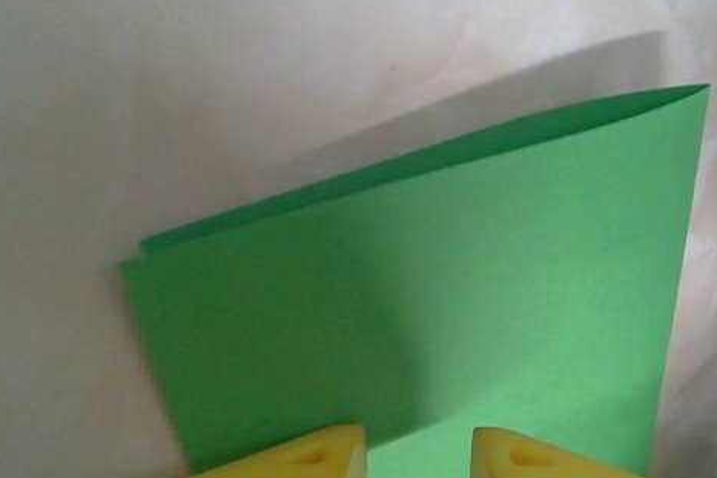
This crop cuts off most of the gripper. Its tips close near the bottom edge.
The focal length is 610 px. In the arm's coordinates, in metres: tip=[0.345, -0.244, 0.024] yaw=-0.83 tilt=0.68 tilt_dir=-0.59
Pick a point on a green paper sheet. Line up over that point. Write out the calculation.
Green paper sheet: at (482, 277)
Where the gripper would land: (397, 438)
Offset right in the picture ~ 0.014 m
Offset up in the picture ~ 0.026 m
Picture right, in the arm's axes = (cos(yaw), sin(yaw)) = (cos(-0.83), sin(-0.83)) = (0.675, -0.738)
Picture up, in the arm's axes = (-sin(yaw), cos(yaw)) = (0.738, 0.675)
Move = offset right * picture right + offset up * picture up = 0.014 * (0.675, -0.738) + 0.026 * (0.738, 0.675) = (0.029, 0.007) m
Goal = tip + move = (0.345, -0.244) + (0.029, 0.007) = (0.374, -0.237) m
Distance to move = sqrt(0.029**2 + 0.007**2) = 0.030 m
Already lined up (within 0.02 m)? 0.030 >= 0.02, so no
